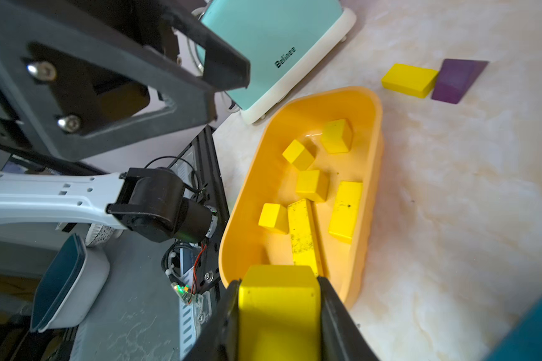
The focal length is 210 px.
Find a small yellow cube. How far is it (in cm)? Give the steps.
Location: (336, 137)
Edge pixels: (321, 137), (352, 135)
Span in the image = sqrt((352 - 321)^2 + (137 - 135)^2) = 31 px
Real span: about 4.1 cm
Distance = focal length * real span / span in the image = 210 * 4.1 / 31 = 27.8 cm
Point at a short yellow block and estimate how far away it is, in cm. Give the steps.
Location: (343, 222)
Edge pixels: (338, 239), (352, 182)
Span in the image = sqrt((352 - 338)^2 + (239 - 182)^2) = 59 px
Real span: about 6.0 cm
Distance = focal length * real span / span in the image = 210 * 6.0 / 59 = 21.4 cm
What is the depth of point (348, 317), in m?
0.07
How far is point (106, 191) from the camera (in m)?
0.28
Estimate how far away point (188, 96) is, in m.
0.09
